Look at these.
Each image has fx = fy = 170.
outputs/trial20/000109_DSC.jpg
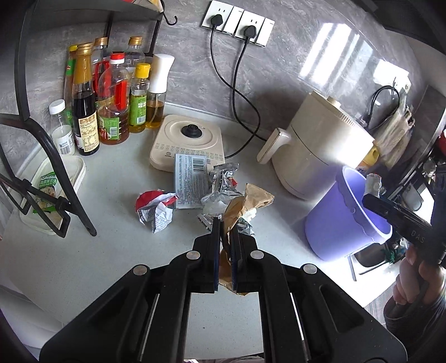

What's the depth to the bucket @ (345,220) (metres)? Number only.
0.248
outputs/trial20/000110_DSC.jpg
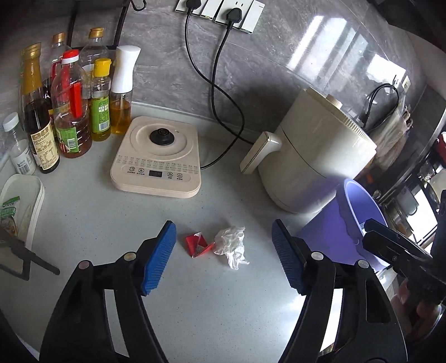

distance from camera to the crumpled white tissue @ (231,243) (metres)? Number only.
0.262
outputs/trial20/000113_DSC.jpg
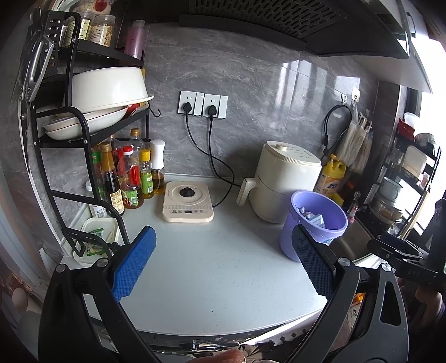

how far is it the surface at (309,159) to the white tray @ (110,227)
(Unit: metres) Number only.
0.665
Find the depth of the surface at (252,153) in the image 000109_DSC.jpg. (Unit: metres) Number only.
0.520
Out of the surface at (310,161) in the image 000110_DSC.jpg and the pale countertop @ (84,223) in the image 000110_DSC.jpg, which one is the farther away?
surface at (310,161) in the image 000110_DSC.jpg
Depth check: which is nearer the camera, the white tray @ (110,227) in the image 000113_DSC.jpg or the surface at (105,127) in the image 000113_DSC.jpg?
surface at (105,127) in the image 000113_DSC.jpg
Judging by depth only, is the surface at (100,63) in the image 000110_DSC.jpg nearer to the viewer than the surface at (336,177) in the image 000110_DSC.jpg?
yes
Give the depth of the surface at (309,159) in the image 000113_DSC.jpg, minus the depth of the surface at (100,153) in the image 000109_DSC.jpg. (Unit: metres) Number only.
0.184
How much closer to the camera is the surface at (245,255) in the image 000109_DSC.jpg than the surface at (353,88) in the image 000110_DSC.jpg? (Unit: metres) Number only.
0.284
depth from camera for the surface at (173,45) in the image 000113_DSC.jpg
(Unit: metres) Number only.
0.455
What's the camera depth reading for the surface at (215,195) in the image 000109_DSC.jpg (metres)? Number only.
0.277
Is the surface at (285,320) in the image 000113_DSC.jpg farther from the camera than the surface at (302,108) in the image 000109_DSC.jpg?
no
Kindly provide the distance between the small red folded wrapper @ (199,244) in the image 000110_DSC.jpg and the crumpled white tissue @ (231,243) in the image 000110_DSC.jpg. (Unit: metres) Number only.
0.052
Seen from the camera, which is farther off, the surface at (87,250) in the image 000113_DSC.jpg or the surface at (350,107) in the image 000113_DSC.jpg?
surface at (350,107) in the image 000113_DSC.jpg
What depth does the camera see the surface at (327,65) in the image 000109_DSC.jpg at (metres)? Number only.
0.371
